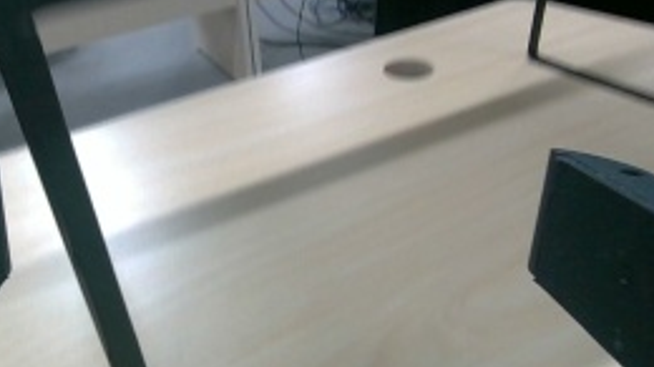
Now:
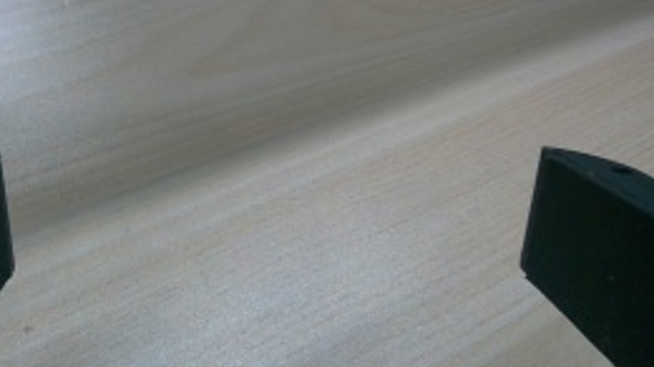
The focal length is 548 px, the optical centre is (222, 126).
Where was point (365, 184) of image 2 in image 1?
out of view
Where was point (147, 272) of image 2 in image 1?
out of view
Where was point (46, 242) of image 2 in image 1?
out of view
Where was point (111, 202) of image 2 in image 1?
out of view
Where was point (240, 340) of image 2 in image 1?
out of view
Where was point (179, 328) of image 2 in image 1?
out of view
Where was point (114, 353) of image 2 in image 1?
out of view
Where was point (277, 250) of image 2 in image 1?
out of view
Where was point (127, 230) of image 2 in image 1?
out of view
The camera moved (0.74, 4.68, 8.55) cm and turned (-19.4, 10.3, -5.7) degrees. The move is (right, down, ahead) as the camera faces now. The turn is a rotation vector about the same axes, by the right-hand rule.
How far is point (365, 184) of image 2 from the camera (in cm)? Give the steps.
Match in image 1: out of view, so can't triangulate
Depth ~ 12.1 cm
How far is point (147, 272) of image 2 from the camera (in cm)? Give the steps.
Match in image 1: out of view, so can't triangulate
Depth ~ 10.3 cm
